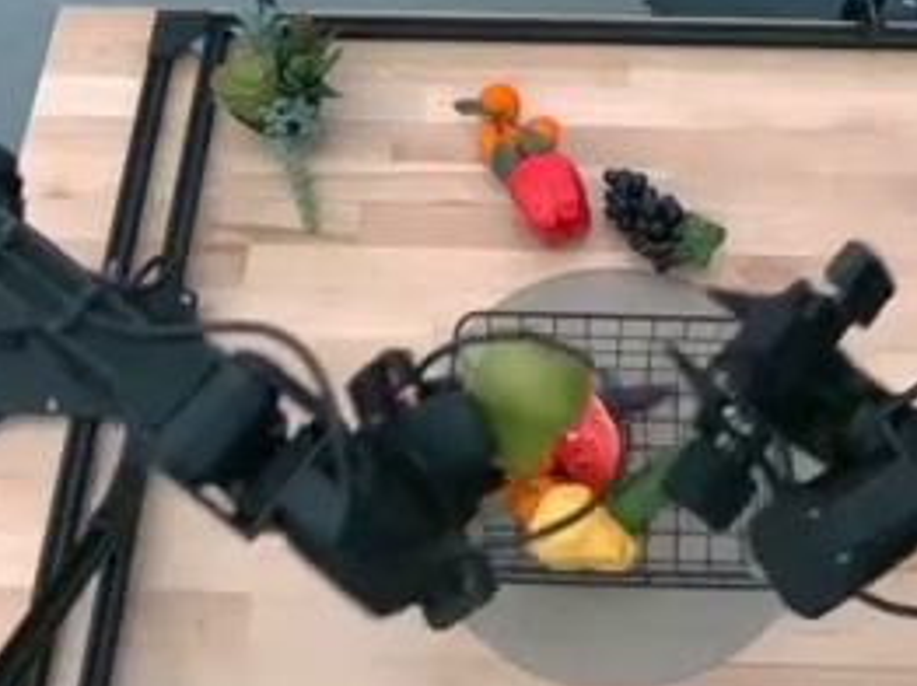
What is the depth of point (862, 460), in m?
0.554
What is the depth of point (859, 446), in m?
0.588
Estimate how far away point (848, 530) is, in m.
0.505
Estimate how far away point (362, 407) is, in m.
0.755
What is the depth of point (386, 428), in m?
0.690
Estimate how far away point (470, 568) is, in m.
0.673
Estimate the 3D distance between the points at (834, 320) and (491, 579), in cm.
26.0
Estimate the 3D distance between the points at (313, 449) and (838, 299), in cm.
30.6
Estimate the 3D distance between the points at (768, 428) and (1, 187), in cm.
47.2
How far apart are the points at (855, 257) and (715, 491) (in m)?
0.156
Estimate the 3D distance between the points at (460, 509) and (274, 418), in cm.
15.7
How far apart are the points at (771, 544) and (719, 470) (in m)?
0.081
